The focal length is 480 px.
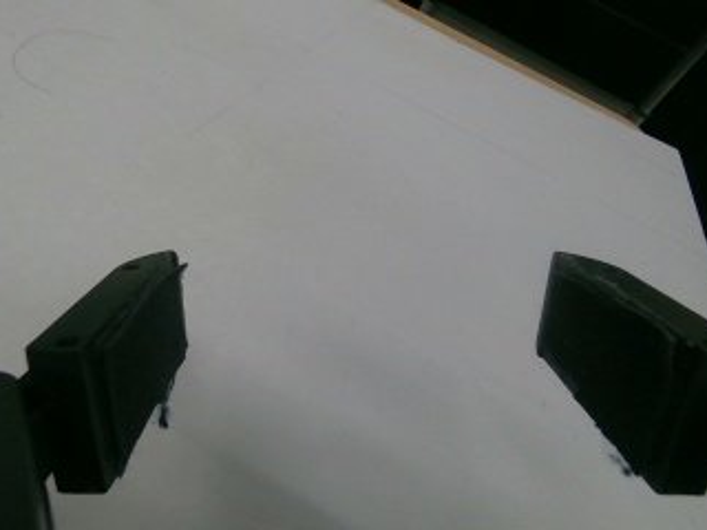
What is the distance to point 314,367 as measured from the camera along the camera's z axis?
0.492 ft

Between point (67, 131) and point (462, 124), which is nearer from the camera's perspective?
point (67, 131)

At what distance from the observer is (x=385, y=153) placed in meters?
0.25

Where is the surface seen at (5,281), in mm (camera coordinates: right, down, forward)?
(-99, 5, 131)

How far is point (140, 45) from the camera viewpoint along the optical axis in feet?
0.78

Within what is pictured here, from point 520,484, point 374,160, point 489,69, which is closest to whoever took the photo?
point 520,484

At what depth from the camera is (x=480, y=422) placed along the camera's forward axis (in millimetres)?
160

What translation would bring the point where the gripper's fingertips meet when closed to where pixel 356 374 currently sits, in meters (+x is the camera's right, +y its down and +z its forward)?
(-0.001, 0.029, 0.042)

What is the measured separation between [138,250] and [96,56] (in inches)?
4.80

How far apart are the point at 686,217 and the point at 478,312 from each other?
225mm

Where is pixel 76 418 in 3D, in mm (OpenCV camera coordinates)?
(-37, 21, 62)

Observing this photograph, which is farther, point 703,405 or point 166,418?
point 166,418

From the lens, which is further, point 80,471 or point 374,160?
point 374,160

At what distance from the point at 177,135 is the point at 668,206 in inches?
12.36

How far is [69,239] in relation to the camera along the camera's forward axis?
0.15m

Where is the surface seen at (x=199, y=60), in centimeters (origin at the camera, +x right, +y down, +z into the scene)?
(-8.0, -10.7, 24.5)

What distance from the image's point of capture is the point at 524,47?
148.8 centimetres

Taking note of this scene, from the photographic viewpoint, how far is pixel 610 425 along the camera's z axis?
86 millimetres

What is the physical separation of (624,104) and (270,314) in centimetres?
162.0

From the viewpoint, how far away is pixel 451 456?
148 millimetres

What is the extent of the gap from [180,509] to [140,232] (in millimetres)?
90

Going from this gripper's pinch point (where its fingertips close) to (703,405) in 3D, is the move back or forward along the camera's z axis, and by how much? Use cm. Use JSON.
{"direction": "back", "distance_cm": 4.2}

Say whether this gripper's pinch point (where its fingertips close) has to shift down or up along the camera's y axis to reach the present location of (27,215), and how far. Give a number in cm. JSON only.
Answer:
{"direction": "up", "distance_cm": 2.2}

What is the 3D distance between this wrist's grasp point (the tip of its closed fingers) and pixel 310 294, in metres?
0.06

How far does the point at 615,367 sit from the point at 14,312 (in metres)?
0.14

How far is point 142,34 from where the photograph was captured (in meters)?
0.24

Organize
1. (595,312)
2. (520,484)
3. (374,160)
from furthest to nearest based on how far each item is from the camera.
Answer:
(374,160)
(520,484)
(595,312)
